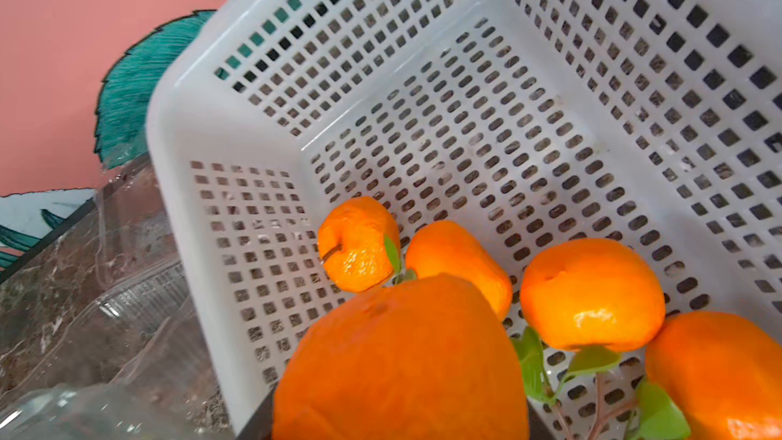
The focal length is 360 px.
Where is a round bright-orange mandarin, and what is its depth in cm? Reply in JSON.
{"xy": [400, 392], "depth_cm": 6.3}
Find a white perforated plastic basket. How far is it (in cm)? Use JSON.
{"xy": [192, 124], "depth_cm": 22.9}
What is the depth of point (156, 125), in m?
0.21
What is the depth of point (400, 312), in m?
0.07
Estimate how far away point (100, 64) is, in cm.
29.8
